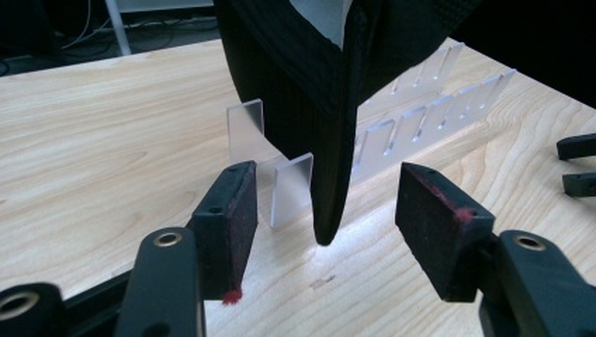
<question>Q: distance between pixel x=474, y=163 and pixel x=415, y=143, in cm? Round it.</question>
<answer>7</answer>
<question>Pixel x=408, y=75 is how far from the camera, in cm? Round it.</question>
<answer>33</answer>
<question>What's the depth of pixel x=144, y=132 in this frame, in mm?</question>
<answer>281</answer>
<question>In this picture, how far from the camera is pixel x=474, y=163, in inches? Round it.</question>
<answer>12</answer>
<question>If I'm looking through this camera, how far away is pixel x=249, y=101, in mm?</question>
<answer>219</answer>
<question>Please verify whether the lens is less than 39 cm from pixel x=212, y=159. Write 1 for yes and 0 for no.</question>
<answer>1</answer>
